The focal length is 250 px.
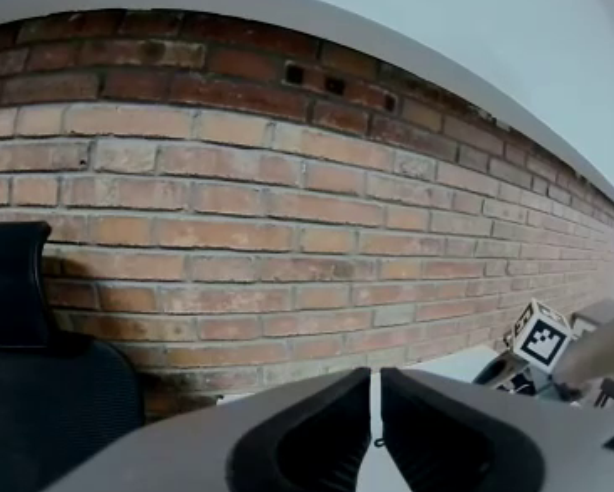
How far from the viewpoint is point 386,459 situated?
347 millimetres

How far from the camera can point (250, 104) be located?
16.05 inches

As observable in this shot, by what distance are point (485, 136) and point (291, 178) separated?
0.519 meters

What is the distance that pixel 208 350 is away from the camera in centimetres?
47.7

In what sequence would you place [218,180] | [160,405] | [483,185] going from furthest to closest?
[483,185], [160,405], [218,180]

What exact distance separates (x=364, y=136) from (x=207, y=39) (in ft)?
1.100

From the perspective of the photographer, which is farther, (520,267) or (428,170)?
(520,267)

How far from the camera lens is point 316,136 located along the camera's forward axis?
0.443 metres

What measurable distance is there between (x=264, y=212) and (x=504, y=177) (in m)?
0.653

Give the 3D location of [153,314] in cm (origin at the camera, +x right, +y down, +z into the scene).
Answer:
(-28.3, 12.2, 44.1)

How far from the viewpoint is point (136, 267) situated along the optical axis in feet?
1.377

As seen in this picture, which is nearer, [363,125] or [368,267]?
[363,125]

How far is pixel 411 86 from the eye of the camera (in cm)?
45.7

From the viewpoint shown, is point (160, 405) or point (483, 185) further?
point (483, 185)

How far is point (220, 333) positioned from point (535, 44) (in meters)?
0.942

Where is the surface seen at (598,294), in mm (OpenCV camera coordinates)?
(1968, 350, 1021)

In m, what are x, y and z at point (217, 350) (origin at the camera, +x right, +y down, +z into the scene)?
(-0.180, 0.201, 0.481)

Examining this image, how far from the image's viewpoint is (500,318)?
2.275 ft

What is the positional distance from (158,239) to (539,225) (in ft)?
3.569

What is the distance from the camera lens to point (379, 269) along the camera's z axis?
1.741 feet

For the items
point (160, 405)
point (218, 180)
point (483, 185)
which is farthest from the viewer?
point (483, 185)

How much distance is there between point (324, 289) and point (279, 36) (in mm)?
487

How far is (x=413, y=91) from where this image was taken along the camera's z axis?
0.460m
